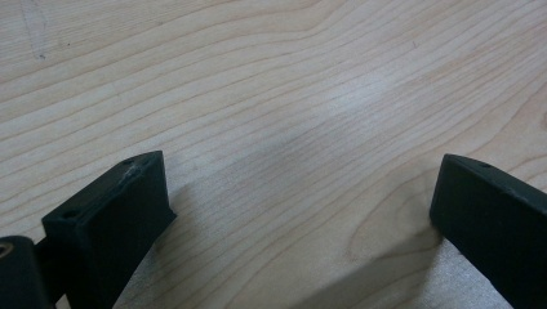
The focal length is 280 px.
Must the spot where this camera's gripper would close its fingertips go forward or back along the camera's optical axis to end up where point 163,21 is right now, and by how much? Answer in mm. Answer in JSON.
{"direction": "forward", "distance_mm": 23}

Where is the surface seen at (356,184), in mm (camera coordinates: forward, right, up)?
(101, 30, -11)

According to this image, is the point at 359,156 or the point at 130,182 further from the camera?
the point at 359,156

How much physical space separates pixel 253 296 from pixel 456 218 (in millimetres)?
63

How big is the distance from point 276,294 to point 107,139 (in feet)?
0.28

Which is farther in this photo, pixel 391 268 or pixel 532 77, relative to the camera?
pixel 532 77

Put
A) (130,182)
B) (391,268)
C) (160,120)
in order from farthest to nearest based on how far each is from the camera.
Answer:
1. (160,120)
2. (391,268)
3. (130,182)

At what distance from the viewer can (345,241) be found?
0.304 ft

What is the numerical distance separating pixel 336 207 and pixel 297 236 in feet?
0.06

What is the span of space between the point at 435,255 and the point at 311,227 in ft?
0.14

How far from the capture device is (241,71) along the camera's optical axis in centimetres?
12.3

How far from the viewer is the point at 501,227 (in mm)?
64

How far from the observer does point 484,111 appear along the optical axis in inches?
4.53

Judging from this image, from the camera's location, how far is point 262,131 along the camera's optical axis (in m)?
0.11

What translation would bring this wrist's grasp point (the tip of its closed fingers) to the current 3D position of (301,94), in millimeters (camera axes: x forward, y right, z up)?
(4, 2, 33)

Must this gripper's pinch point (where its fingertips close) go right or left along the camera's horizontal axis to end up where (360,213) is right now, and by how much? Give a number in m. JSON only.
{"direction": "right", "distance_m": 0.020}

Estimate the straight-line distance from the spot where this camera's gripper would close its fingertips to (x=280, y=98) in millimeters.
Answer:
32

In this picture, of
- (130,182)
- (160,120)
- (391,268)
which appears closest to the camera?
(130,182)

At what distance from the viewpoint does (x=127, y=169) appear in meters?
0.07

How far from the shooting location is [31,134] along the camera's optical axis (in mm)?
110

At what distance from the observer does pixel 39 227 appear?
0.311 ft

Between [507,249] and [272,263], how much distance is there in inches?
2.41

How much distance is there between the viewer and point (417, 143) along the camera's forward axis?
0.356 feet

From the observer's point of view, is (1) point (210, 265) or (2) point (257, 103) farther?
(2) point (257, 103)

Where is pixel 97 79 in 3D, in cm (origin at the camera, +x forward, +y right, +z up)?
(12.1, -7.7, 3.3)

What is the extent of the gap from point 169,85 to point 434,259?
0.392ft

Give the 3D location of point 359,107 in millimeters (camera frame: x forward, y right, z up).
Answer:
(115, 35, 20)
